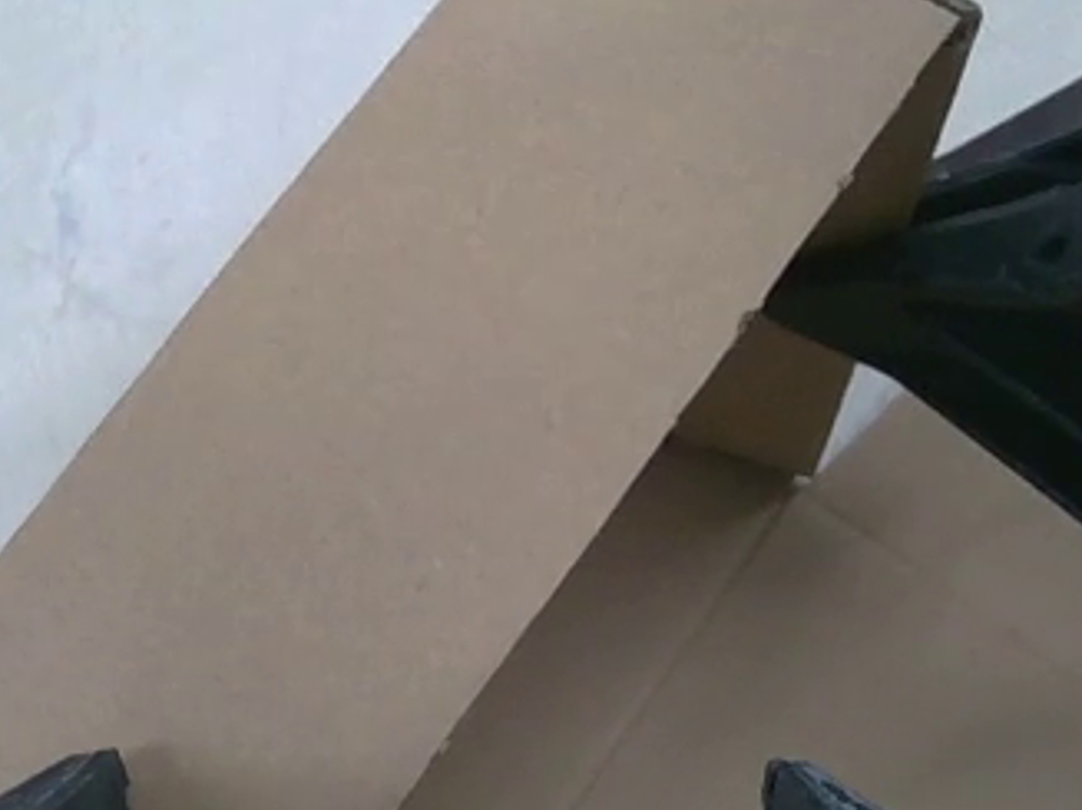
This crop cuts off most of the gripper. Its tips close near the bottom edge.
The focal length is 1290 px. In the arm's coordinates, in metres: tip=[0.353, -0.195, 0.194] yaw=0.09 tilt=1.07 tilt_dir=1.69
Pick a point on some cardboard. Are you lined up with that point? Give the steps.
Cardboard: pixel (302, 543)
Going straight down, the gripper lands at: (440, 785)
Offset right in the picture ~ -0.017 m
Offset up in the picture ~ 0.029 m
Picture right, in the arm's axes = (cos(yaw), sin(yaw)) = (cos(0.09), sin(0.09)) = (0.996, 0.090)
Picture up, in the arm's axes = (-sin(yaw), cos(yaw)) = (-0.090, 0.996)
Move = offset right * picture right + offset up * picture up = -0.017 * (0.996, 0.090) + 0.029 * (-0.090, 0.996) = (-0.020, 0.027) m
Goal = tip + move = (0.353, -0.195) + (-0.020, 0.027) = (0.333, -0.168) m
Length of the move = sqrt((-0.020)**2 + 0.027**2) = 0.034 m
Lined up (within 0.02 m)? 0.034 >= 0.02, so no
